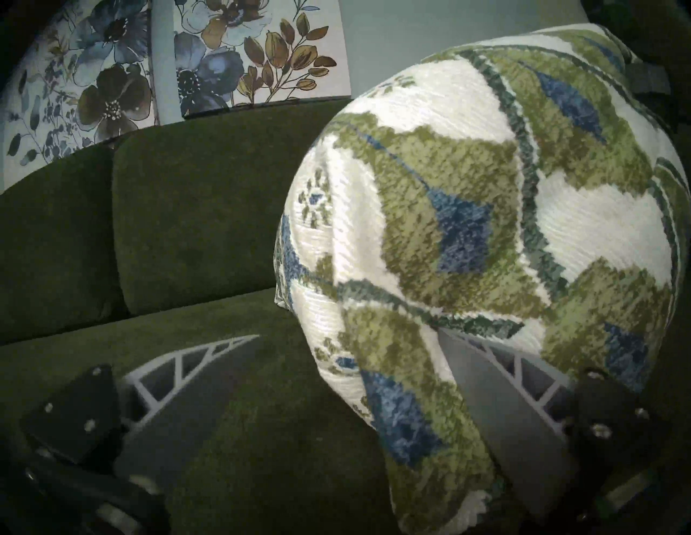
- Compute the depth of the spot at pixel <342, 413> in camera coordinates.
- around 18.5 centimeters
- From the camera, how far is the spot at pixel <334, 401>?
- around 19.7 centimeters
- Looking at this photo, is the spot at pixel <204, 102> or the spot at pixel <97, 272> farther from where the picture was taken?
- the spot at pixel <204, 102>
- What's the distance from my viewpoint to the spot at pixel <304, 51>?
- around 84.3 centimeters
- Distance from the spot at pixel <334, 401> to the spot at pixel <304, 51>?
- around 110.6 centimeters
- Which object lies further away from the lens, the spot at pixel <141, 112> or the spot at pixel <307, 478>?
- the spot at pixel <141, 112>
